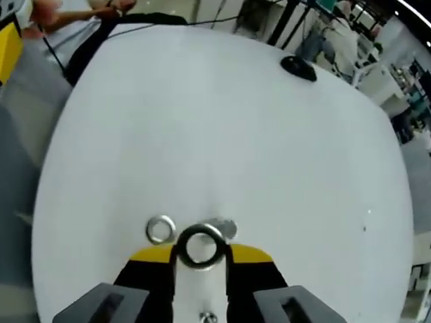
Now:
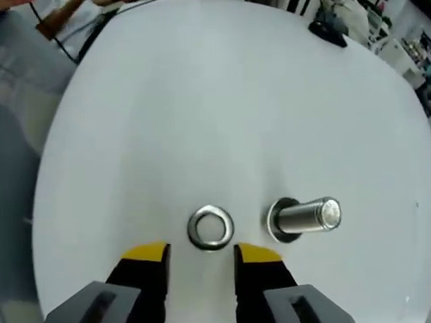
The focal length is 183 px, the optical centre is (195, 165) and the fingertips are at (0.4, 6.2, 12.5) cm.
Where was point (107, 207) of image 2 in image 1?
[100, 215]
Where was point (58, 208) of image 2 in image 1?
[58, 211]
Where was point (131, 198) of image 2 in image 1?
[118, 209]
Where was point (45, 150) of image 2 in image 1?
[45, 162]
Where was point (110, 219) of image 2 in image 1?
[102, 225]
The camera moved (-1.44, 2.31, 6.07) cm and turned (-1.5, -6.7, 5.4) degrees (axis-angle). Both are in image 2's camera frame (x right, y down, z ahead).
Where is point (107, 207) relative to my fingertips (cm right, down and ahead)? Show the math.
Match in image 1: (100, 215)
Lens distortion: too large to triangulate
Depth by eye ≈ 13.7 cm
Right of the camera ≈ -7.3 cm
Down from the camera ≈ 3.5 cm
Offset = (right, down, depth) - fingertips = (-7.3, 3.5, 13.7) - (0.4, 6.2, 12.5) = (-7.7, -2.7, 1.2) cm
If I closed now, would that point be between the fingertips? no
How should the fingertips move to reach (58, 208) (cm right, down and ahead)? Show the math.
Match in image 1: (58, 211)
Lens distortion: too large to triangulate
Depth by eye ≈ 13.5 cm
Right of the camera ≈ -13.2 cm
Down from the camera ≈ 4.1 cm
Offset = (right, down, depth) - fingertips = (-13.2, 4.1, 13.5) - (0.4, 6.2, 12.5) = (-13.6, -2.1, 1.0) cm
If I closed now, would that point be between the fingertips? no
